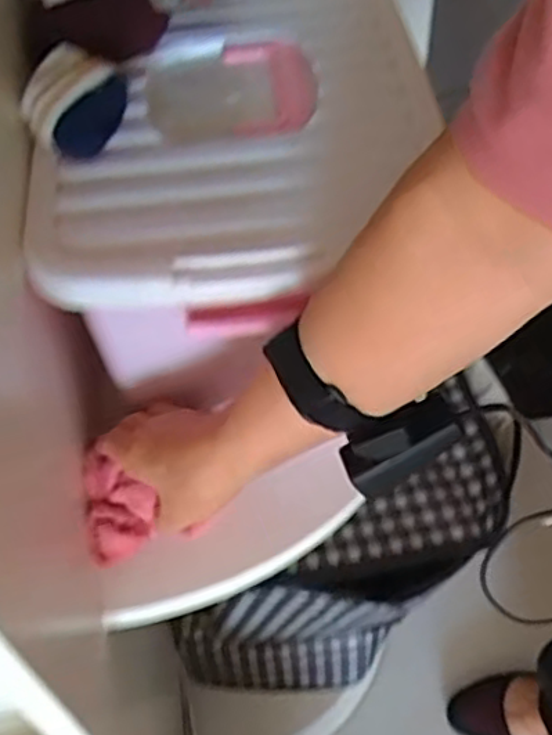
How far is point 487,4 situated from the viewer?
1.639 meters

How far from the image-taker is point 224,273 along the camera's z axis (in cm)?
45.3

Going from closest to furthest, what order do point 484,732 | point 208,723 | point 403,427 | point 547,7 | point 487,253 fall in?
point 547,7
point 487,253
point 403,427
point 208,723
point 484,732

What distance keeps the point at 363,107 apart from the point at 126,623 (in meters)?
0.396

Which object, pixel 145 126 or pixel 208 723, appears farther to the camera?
pixel 208 723

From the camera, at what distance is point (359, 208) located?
0.471 m

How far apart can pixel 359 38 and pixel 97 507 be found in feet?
1.293

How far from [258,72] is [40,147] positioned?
0.566 feet

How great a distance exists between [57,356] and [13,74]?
226 millimetres

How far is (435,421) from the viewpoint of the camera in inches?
17.26

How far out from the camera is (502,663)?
108.5cm

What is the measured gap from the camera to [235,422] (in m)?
0.456

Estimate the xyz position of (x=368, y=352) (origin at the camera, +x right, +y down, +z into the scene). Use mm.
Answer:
(45, -7, 388)

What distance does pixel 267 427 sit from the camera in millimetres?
446

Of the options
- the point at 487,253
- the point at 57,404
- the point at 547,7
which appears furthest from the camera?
the point at 57,404

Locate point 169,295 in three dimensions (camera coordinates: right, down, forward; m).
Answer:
(-0.061, -0.041, 0.453)

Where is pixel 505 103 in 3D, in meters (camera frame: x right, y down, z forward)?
(0.085, -0.098, 0.297)

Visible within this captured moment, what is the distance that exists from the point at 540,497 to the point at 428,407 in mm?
852

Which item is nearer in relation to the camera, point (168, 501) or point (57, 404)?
point (168, 501)

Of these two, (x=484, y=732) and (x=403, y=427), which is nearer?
(x=403, y=427)

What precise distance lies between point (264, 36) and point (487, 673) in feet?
2.887

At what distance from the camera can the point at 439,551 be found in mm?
716

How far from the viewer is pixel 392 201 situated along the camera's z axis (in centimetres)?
36.4
